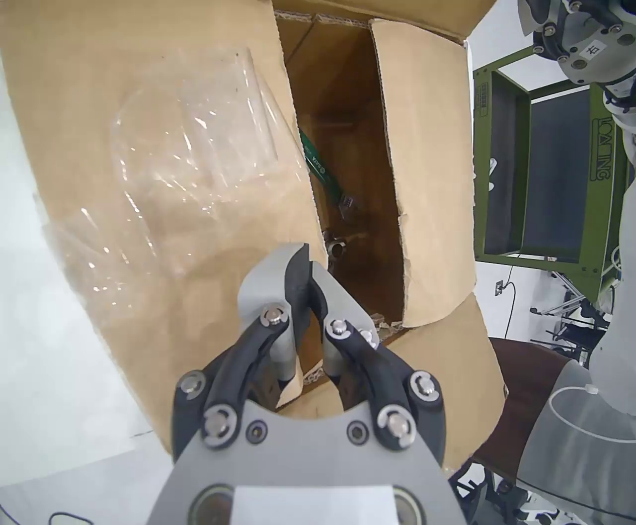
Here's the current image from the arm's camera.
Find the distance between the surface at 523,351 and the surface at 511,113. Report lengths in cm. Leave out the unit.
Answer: 89.9
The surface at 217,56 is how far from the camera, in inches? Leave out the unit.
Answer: 4.3
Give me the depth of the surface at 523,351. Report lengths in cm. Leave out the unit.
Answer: 67.0
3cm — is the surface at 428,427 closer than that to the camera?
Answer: no
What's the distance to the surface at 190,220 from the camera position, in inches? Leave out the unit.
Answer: 4.5
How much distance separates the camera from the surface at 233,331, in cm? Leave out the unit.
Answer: 13.1
